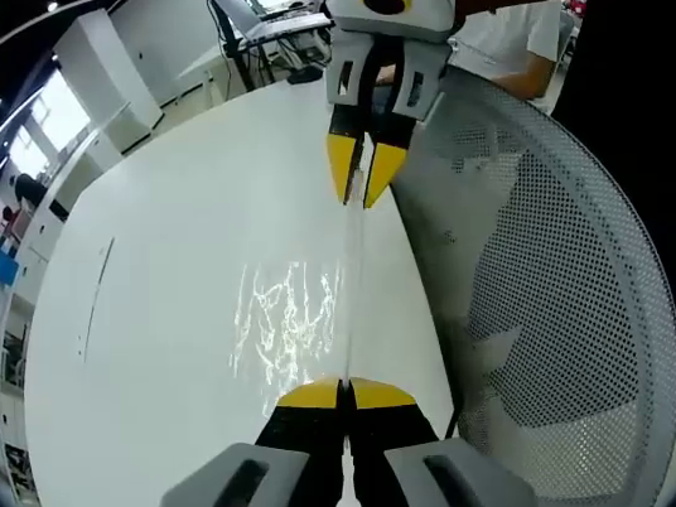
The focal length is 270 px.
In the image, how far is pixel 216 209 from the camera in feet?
1.279

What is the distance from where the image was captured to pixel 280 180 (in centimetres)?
38.7

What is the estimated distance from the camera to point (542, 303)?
0.530 feet

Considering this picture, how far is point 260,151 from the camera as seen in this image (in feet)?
1.467

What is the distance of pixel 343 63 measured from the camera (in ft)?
0.509

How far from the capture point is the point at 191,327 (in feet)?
0.944

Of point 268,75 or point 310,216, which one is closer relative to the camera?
point 310,216

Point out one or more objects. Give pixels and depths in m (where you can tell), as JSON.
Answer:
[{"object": "clear plastic zip bag", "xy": [290, 323]}, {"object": "white table", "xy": [158, 266], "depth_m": 0.358}]

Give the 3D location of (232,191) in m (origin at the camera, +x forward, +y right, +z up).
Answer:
(0.404, -0.171, 0.101)

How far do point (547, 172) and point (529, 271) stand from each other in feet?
0.269

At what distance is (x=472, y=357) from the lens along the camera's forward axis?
8.37 inches

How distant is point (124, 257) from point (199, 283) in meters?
0.248

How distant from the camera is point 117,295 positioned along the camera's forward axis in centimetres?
35.0

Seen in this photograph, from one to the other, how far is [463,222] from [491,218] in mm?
34

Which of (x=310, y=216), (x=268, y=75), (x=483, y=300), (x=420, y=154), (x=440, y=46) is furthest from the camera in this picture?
(x=268, y=75)

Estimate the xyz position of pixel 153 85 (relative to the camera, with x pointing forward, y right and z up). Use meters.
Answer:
(3.001, -3.115, 2.821)

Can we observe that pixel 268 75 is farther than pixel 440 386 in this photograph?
Yes

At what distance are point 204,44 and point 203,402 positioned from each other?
4.661 meters
